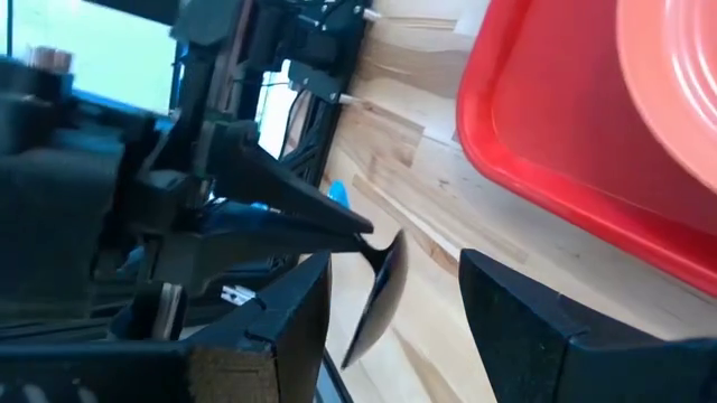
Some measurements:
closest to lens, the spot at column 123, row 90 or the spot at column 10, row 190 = The spot at column 10, row 190.
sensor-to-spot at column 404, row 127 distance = 385 mm.
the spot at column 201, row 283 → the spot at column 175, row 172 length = 47 mm.
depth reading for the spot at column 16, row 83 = 88 mm.
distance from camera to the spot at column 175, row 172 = 143 mm.
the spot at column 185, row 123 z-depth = 144 mm.
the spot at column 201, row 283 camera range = 153 mm.
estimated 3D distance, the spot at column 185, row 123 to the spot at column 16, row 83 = 58 mm.
